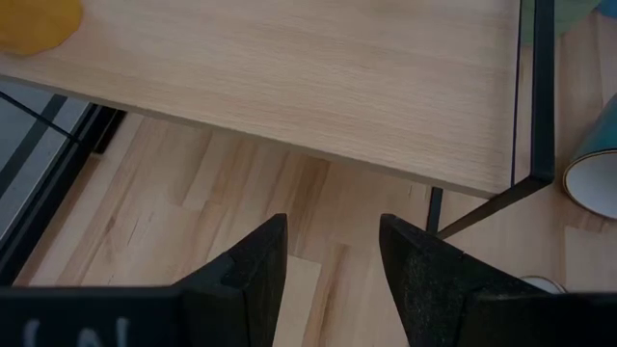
If the image were flipped only top to bottom, which side of the orange mug at pixel column 40, row 22 would the ribbed teal ceramic mug at pixel column 590, row 174 be on, right or left?
Right
Reading the image from its top edge downward, does the ribbed teal ceramic mug at pixel column 590, row 174 come before the orange mug at pixel column 40, row 22?
No
To centre the orange mug at pixel column 40, row 22 in the photo, should the camera be panned left or right?
Left
Compared with the ribbed teal ceramic mug at pixel column 590, row 174, does the orange mug at pixel column 40, row 22 have more room between it and the photo's top edge?
No
